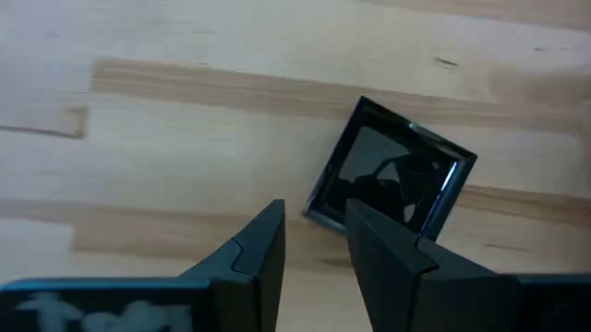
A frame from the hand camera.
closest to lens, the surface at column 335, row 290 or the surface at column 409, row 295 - The surface at column 409, row 295
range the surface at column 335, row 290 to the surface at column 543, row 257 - 0.109 m
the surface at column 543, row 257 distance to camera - 0.153 m
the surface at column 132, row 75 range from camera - 0.154 m
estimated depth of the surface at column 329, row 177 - 0.145 m
